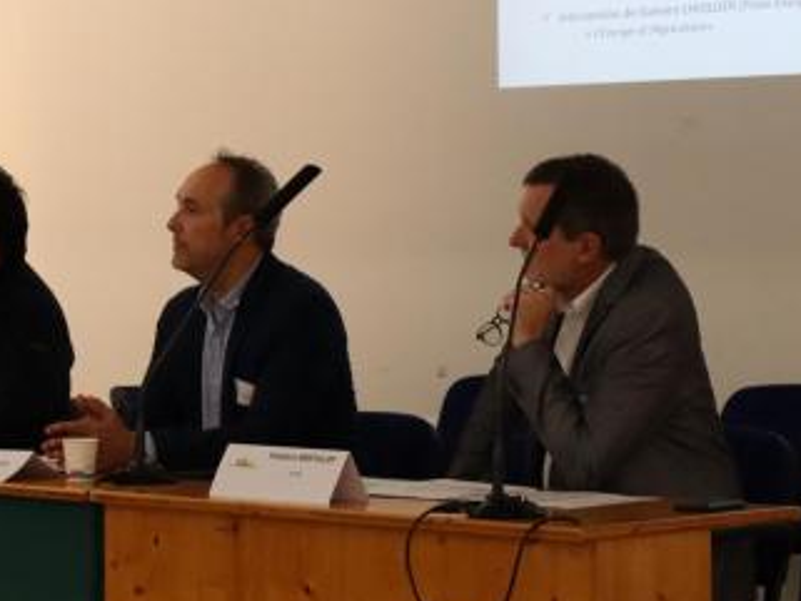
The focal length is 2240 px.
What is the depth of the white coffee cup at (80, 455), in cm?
359.6
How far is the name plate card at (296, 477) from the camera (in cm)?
323.2
